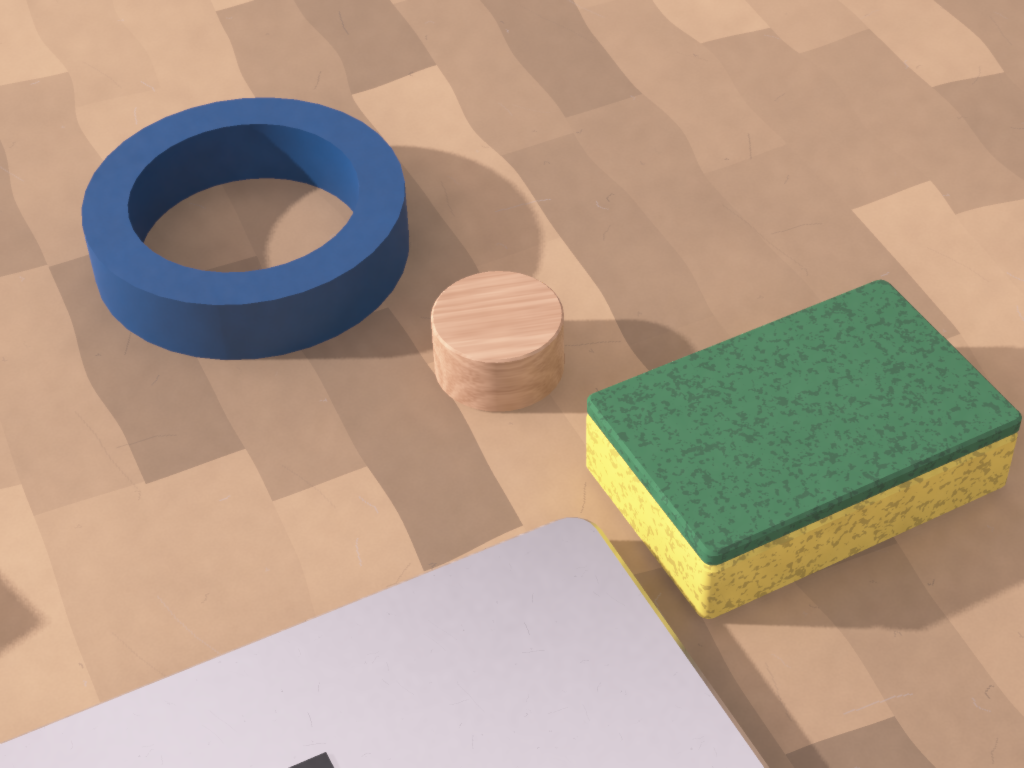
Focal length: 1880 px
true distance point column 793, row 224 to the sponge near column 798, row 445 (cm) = 13.4
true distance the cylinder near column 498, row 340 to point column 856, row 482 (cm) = 11.9
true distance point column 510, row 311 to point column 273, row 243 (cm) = 10.3
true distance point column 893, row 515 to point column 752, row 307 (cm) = 10.5
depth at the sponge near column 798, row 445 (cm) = 52.5
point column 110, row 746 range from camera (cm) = 48.2
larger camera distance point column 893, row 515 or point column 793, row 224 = point column 793, row 224
